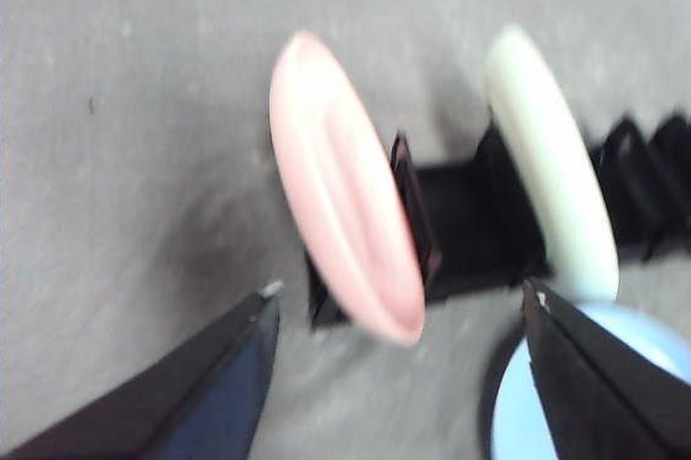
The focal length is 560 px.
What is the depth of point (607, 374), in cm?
8.3
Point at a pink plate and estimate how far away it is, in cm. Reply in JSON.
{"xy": [328, 184], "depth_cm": 28.6}
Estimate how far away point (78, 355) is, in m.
0.353
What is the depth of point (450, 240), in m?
0.459
